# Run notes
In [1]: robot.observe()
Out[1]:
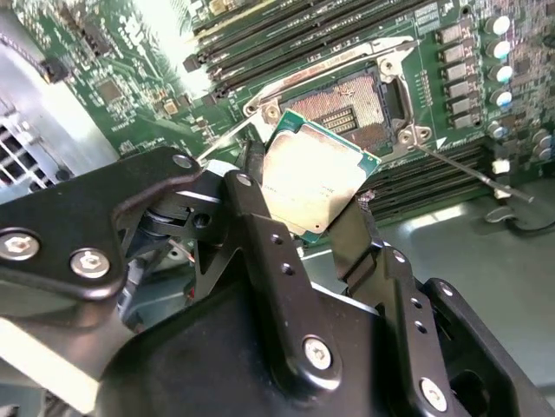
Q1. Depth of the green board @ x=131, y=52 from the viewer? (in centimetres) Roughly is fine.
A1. Measured from the camera, the green board @ x=131, y=52 is 19 cm away.

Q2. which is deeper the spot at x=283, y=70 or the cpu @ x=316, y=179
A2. Depth comparison of the spot at x=283, y=70 and the cpu @ x=316, y=179: the farther is the spot at x=283, y=70.

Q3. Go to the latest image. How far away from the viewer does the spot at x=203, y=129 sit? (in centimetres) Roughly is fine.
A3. The picture puts the spot at x=203, y=129 at a depth of 22 cm.

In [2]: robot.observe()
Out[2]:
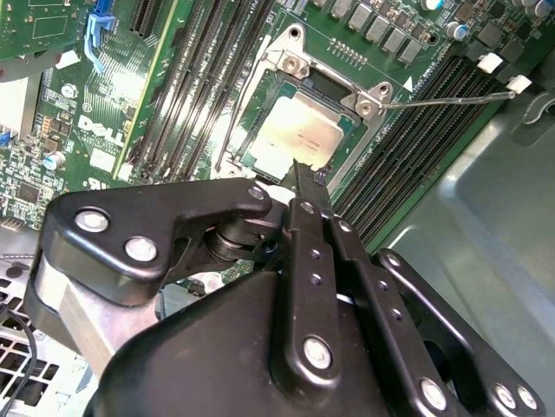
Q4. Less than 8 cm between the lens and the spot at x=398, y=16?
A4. no

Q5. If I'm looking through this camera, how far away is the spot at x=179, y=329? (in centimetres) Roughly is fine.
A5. From where the picture was taken, the spot at x=179, y=329 is about 6 cm away.

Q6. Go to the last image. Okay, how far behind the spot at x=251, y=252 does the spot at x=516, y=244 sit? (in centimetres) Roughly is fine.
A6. Relative to the camera, the spot at x=516, y=244 is deeper than the spot at x=251, y=252 by 4 cm.

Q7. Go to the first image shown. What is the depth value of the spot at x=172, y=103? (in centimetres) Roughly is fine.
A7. The spot at x=172, y=103 appears at a camera distance of 21 cm.

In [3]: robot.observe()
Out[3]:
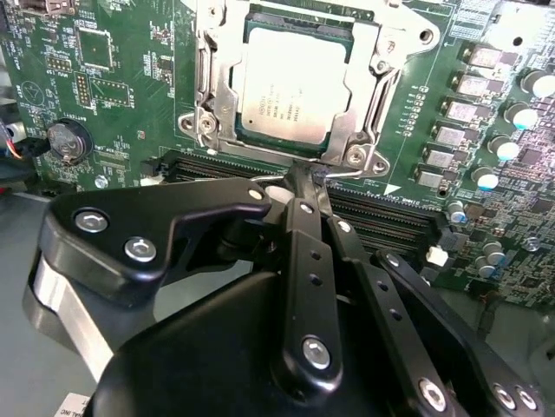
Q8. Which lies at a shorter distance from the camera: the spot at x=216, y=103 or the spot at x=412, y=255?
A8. Of the two, the spot at x=216, y=103 and the spot at x=412, y=255, the one nearest the camera is the spot at x=216, y=103.

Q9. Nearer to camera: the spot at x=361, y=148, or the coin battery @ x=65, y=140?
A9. Between the coin battery @ x=65, y=140 and the spot at x=361, y=148, the nearer to the camera turns out to be the spot at x=361, y=148.

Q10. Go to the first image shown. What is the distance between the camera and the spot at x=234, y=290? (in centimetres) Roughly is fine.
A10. The depth of the spot at x=234, y=290 is 7 cm.

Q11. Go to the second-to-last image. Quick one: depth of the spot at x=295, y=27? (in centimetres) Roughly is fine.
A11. Looking through the camera, the spot at x=295, y=27 is about 17 cm away.

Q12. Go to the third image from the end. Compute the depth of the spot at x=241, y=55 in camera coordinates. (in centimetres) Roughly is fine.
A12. The distance between the lens and the spot at x=241, y=55 is 19 cm.

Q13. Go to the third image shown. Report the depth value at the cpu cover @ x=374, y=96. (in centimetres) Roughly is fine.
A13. In camera coordinates, the cpu cover @ x=374, y=96 has a depth of 14 cm.

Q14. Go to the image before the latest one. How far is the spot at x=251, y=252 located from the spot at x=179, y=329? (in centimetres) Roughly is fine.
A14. From the spot at x=251, y=252 to the spot at x=179, y=329 it is 5 cm.

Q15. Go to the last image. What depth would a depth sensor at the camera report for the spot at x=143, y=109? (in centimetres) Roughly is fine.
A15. The spot at x=143, y=109 sits 17 cm from the camera.

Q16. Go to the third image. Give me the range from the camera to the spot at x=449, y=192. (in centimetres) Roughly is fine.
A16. The range from the camera to the spot at x=449, y=192 is 16 cm.

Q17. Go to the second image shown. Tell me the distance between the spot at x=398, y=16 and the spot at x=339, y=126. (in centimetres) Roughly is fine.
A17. Measured point to point, the spot at x=398, y=16 and the spot at x=339, y=126 are 6 cm apart.

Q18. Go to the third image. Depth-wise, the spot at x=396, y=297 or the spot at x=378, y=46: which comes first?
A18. From the camera's viewpoint, the closer of the spot at x=396, y=297 and the spot at x=378, y=46 is the spot at x=396, y=297.

